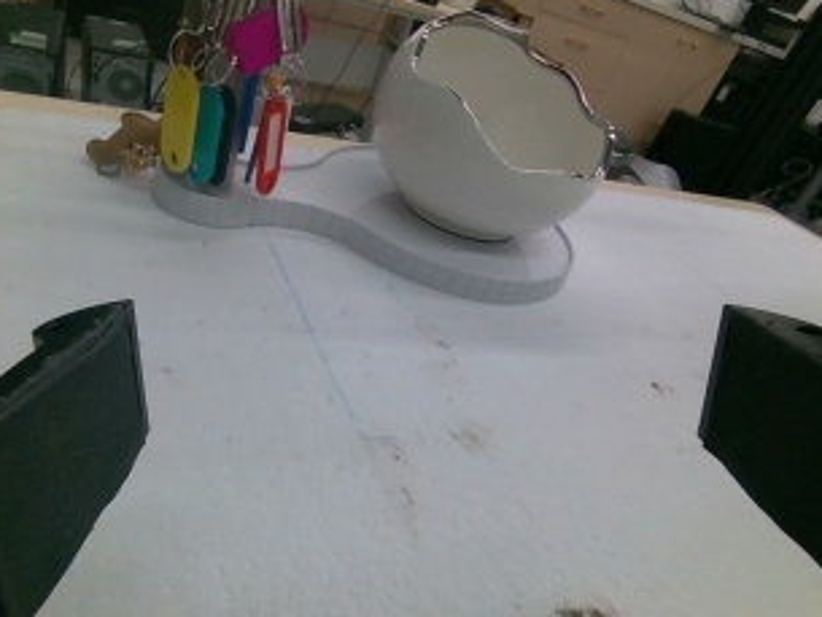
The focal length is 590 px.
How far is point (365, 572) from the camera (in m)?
0.164
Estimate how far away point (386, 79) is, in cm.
32.1
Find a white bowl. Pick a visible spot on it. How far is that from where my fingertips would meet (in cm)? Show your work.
Where the fingertips would meet: pixel (414, 332), depth ≈ 11.4 cm
White bowl: pixel (470, 119), depth ≈ 27.9 cm
Ahead = object depth − fingertip depth = 27.9 − 11.4 = 16.5 cm
Right of the fingertips ≈ 4.1 cm
Down from the fingertips ≈ -9.0 cm
Distance = √(ahead² + right² + down²) = √(16.5² + 4.1² + (-9.0)²) = 19.2 cm
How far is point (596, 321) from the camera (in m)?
0.330
